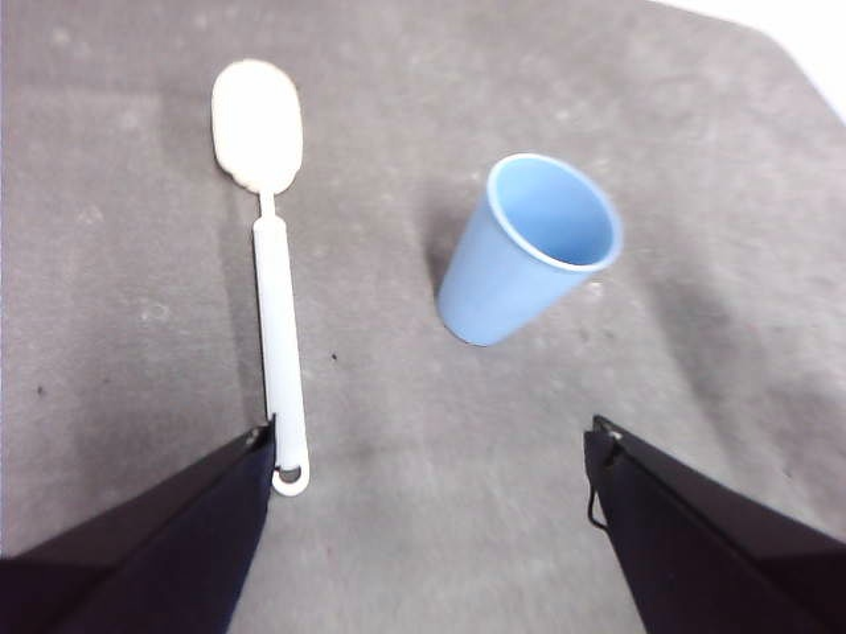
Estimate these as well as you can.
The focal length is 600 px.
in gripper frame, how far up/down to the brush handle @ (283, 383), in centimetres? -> down: 7.1 cm
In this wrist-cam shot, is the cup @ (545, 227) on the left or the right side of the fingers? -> right
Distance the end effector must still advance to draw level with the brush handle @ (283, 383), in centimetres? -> 16.9 cm
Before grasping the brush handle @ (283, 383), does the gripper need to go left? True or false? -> true
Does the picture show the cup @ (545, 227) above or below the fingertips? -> above
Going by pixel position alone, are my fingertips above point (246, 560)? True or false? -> true
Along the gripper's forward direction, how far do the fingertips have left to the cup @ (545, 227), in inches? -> 10.5 in
